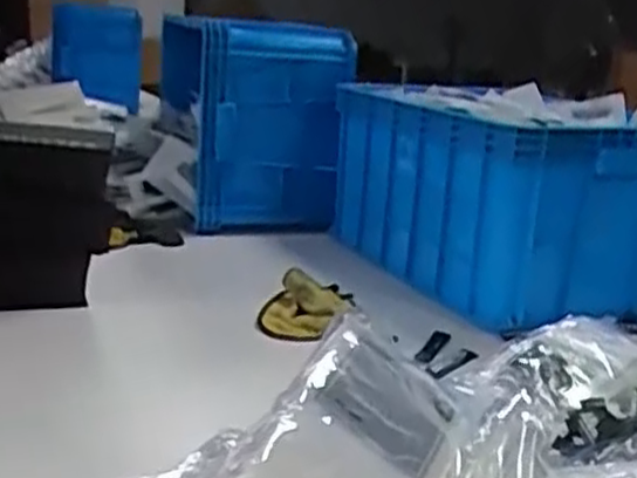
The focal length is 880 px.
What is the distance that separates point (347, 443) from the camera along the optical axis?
1.794ft

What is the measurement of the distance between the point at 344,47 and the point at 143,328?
2.676ft

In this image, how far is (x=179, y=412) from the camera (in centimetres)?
129.9

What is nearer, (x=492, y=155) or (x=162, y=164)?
(x=492, y=155)

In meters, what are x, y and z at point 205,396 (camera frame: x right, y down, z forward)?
(-0.167, 0.233, 1.297)

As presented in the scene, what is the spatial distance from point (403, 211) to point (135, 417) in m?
0.58

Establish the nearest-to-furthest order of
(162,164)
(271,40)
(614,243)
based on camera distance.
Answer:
(614,243), (271,40), (162,164)

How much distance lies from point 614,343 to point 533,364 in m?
0.14

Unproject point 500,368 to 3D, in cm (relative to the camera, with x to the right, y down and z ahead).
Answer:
(20.6, 14.7, 99.2)

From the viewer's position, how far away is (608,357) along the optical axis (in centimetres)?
102.4

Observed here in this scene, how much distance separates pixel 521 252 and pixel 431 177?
212mm

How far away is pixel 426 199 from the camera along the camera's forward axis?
59.19 inches

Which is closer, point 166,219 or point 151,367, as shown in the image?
point 151,367

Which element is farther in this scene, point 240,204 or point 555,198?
point 240,204

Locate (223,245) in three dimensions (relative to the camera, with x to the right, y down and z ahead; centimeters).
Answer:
(-18.4, 1.2, 169.6)

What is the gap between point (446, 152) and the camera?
1420mm

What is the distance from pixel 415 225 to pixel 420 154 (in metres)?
0.12

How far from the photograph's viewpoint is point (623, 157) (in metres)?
1.34

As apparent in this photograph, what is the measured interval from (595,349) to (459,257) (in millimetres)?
407

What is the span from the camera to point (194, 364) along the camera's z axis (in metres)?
1.30

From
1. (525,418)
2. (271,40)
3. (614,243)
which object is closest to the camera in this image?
(525,418)

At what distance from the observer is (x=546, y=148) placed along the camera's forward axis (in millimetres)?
1284

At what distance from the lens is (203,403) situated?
4.255 ft
